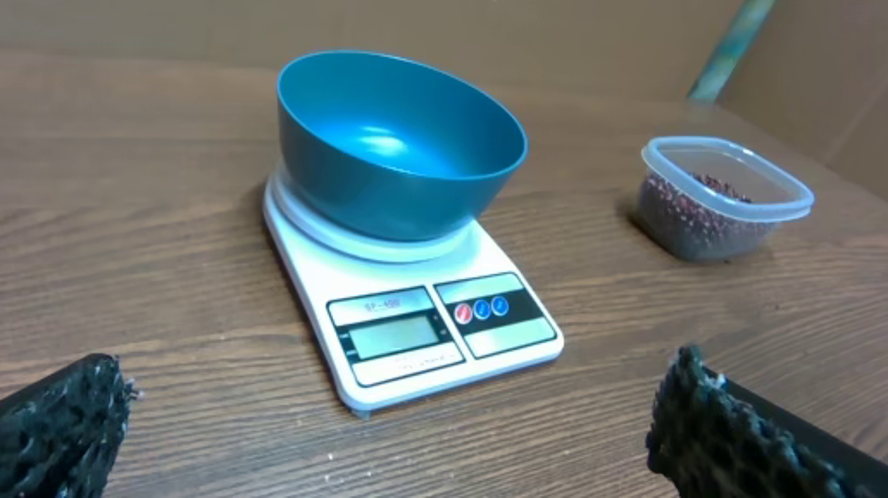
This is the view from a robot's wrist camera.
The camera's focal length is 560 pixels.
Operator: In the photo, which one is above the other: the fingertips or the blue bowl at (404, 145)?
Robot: the blue bowl at (404, 145)
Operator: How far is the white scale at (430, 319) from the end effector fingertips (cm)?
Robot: about 23.9 centimeters
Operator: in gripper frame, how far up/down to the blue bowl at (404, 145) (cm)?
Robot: down: 9.4 centimeters
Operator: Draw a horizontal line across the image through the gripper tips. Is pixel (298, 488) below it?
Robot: yes
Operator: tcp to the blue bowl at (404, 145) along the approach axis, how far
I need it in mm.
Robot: about 346 millimeters
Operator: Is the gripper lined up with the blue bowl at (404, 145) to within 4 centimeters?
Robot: no
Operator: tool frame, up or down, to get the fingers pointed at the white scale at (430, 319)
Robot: down
